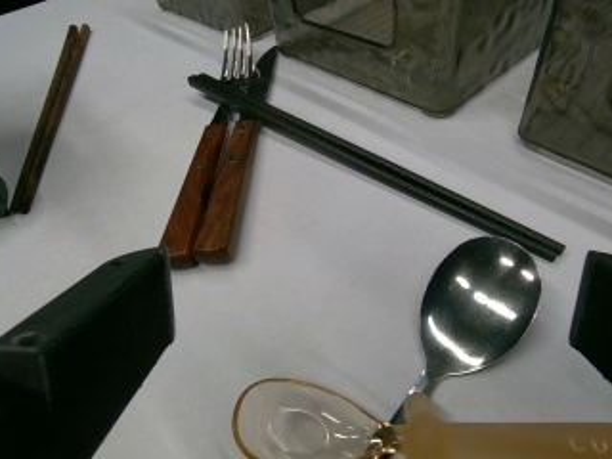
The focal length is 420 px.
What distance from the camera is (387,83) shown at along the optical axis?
23.9 centimetres

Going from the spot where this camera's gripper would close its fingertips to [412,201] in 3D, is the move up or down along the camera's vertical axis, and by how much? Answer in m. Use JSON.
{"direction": "up", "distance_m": 0.019}

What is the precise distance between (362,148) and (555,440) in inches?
5.79

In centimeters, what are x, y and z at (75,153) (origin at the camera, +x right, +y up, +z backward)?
(-14.1, 4.6, -26.2)

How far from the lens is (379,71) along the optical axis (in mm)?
238

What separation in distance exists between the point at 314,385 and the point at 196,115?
0.194m

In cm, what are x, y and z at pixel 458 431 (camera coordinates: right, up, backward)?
(4.3, -5.7, -11.4)

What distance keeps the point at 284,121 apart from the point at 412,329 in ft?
0.452

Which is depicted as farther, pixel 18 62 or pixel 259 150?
pixel 18 62

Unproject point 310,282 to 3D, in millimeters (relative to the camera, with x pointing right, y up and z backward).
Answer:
(2, -21, -169)

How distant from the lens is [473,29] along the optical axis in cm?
19.9

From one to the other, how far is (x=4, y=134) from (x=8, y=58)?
0.141 m

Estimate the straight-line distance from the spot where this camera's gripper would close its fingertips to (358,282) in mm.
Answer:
56

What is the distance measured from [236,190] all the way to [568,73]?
15.2 cm

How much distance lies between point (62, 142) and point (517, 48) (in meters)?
0.289

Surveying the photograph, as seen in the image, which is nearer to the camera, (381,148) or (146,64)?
(381,148)

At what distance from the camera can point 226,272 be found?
0.180 meters

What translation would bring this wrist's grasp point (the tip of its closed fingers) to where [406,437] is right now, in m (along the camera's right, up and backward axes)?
(0.014, -0.053, -0.005)

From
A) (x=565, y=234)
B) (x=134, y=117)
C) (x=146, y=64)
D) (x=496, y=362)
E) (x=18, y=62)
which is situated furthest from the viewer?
(x=18, y=62)

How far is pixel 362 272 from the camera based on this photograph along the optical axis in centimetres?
16.8

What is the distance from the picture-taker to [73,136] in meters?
0.277

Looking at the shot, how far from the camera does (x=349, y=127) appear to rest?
0.235 m

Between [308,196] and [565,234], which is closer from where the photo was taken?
[565,234]

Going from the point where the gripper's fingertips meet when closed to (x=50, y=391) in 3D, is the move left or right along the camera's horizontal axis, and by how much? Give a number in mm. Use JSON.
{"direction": "left", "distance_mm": 46}

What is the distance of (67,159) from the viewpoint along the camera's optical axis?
25.9 cm

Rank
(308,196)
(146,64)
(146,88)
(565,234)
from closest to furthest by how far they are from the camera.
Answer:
1. (565,234)
2. (308,196)
3. (146,88)
4. (146,64)

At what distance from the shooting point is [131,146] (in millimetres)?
258
